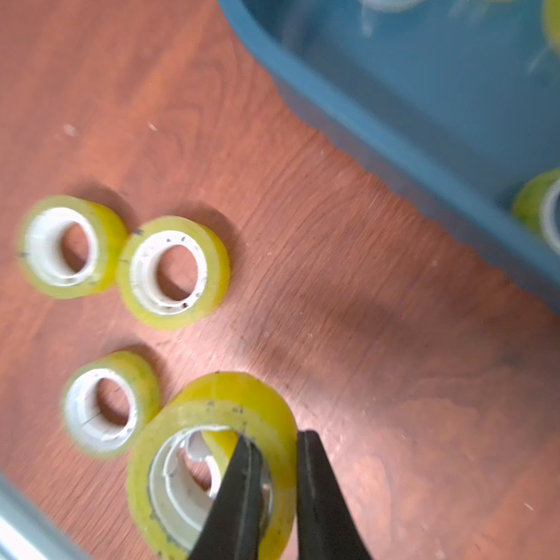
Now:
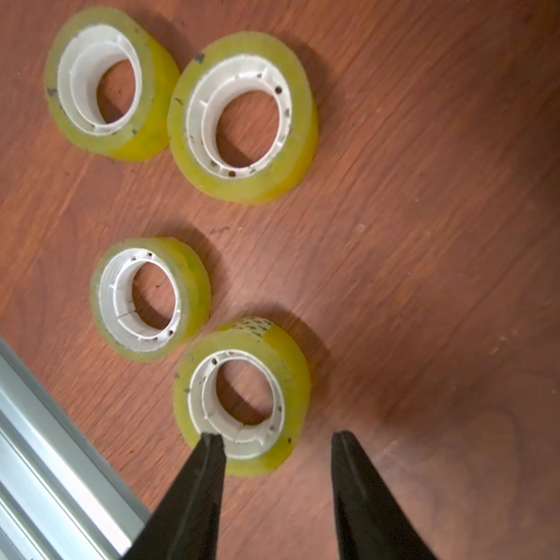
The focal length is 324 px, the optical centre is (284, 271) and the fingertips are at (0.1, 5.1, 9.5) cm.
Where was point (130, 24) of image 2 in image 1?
[86, 208]
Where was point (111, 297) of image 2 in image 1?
[77, 409]
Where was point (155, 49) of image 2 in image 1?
[106, 221]
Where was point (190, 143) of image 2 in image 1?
[135, 290]
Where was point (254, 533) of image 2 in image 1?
out of view
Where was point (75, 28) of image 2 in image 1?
[41, 209]
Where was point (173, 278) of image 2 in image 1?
[129, 388]
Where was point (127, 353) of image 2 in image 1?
[92, 453]
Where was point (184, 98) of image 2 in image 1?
[128, 259]
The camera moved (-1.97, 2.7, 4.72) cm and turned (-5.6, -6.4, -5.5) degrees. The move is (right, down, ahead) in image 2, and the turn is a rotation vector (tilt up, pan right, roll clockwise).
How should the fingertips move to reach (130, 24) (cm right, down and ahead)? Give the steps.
Match in image 1: (86, 208)
Lens distortion: small
Corrected for the turn = (86, 208) rotated by (5.6, 6.4, 5.5) degrees = (136, 163)
Parallax in y = 163 − 24 = 139 px
Pixels from centre = 163 − 271 = -108 px
Depth = (focal length × move down − pixels from centre × move ahead) ÷ parallax = (324 × 2.7 − (-108) × 4.72) ÷ 139 = (874.8 − (-509.76)) ÷ 139 = 1384.56 ÷ 139 = 10.0 cm
Right of the camera ≈ -4.7 cm
Down from the camera ≈ -7.2 cm
Offset = (right, down, depth) − fingertips = (-4.7, -7.2, 10.0) − (0.1, 5.1, 9.5) = (-4.8, -12.3, 0.5) cm
Between the fingers? no
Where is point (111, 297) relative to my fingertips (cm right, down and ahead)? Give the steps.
Match in image 1: (77, 409)
Lens distortion: small, but non-square pixels can throw off triangulation
Depth by eye ≈ 12.3 cm
Right of the camera = (x − centre x) × depth ÷ focal length = (111 − 284) × 12.3 ÷ 324 = -6.6 cm
Down from the camera = (y − centre y) × depth ÷ focal length = (297 − 271) × 12.3 ÷ 324 = 1.0 cm
Offset = (right, down, depth) − fingertips = (-6.6, 1.0, 12.3) − (0.1, 5.1, 9.5) = (-6.7, -4.1, 2.8) cm
Between the fingers? no
